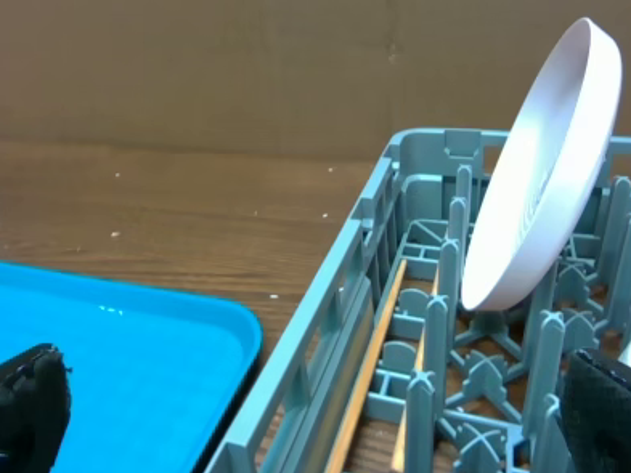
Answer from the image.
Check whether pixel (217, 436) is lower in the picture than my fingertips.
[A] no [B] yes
B
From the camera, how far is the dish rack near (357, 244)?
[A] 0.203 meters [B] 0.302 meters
B
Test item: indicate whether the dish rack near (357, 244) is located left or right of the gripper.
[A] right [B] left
A
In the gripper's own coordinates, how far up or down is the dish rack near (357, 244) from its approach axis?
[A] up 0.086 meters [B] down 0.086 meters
B
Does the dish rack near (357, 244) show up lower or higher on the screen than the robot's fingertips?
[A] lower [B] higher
B
